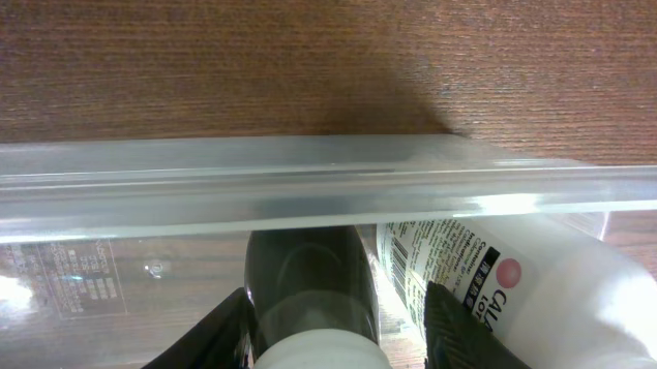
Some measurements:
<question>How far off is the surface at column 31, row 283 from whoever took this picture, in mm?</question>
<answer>around 150 mm</answer>
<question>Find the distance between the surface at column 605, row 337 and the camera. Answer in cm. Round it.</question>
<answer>around 6 cm</answer>
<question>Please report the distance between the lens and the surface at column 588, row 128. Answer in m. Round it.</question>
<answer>around 0.16 m</answer>
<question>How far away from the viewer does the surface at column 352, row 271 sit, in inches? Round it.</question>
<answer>around 3 in</answer>
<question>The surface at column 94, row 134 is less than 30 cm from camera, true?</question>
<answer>yes</answer>
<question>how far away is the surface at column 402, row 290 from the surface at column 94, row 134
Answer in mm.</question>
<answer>around 136 mm</answer>
